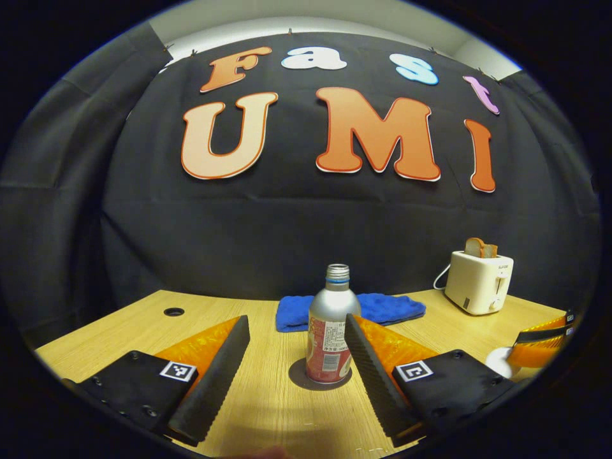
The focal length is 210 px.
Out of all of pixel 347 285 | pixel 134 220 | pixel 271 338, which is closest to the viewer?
pixel 347 285

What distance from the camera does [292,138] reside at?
0.459 metres

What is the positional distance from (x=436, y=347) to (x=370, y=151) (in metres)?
0.505

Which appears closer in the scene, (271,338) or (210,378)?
(210,378)

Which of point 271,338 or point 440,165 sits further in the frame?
point 440,165

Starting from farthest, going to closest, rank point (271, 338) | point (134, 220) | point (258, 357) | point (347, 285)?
point (134, 220) → point (271, 338) → point (258, 357) → point (347, 285)

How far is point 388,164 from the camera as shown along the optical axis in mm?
466

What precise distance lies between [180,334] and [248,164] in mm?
454

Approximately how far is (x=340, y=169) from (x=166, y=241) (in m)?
0.505

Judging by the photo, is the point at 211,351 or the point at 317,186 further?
the point at 317,186

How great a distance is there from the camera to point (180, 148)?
1.523 ft

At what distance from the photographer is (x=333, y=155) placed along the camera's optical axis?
45.7cm

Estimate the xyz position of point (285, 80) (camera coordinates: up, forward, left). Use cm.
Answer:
(52.9, 47.2, 5.2)

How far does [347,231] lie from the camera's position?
1.600 feet

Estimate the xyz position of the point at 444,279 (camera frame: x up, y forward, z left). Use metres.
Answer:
(-0.180, 0.531, -0.449)

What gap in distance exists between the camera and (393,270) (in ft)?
1.714

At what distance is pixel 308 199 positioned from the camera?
46.9 cm

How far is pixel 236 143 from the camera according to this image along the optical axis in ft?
1.518

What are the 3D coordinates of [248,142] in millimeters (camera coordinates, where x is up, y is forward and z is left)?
(251, 458, 141)

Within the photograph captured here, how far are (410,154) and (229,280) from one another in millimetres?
614

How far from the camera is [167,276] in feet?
1.562

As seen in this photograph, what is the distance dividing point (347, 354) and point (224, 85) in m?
0.842

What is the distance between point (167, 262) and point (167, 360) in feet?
1.724
